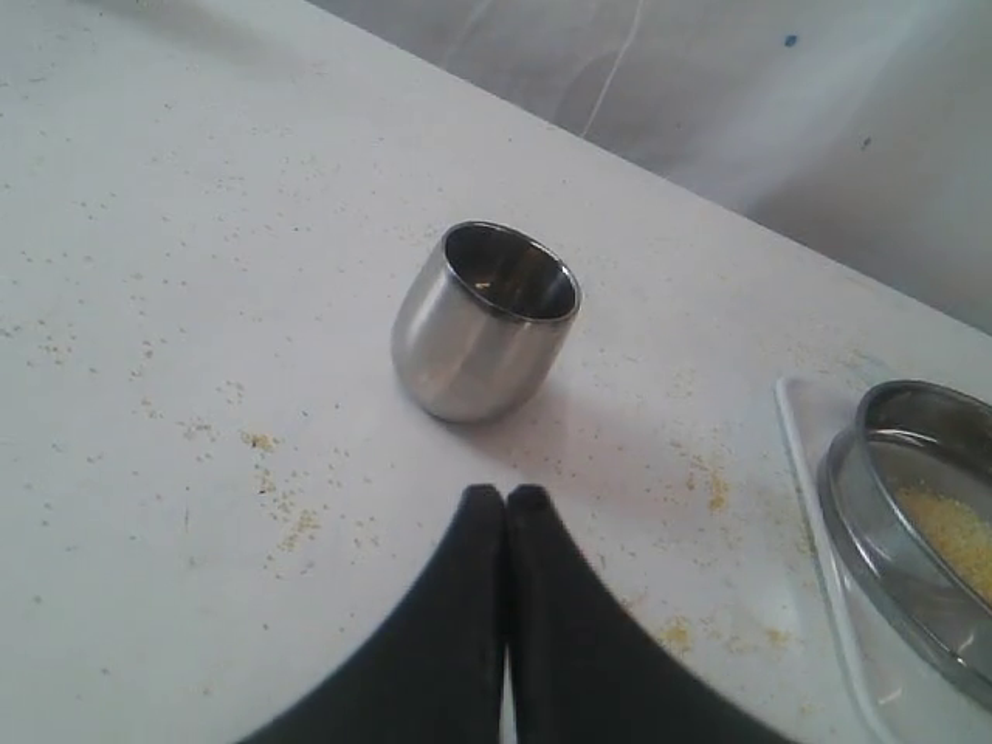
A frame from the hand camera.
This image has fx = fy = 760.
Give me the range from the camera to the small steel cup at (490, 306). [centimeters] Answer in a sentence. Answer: The range from the camera to the small steel cup at (490, 306) is 30.7 cm.
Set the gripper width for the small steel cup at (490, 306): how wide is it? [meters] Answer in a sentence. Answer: A grasp on the small steel cup at (490, 306) requires a jaw opening of about 0.071 m.
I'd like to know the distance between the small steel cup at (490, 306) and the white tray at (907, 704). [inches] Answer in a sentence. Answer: Measured point to point, the small steel cup at (490, 306) and the white tray at (907, 704) are 10.2 in apart.
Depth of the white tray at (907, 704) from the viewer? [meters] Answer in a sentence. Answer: The white tray at (907, 704) appears at a camera distance of 0.343 m.
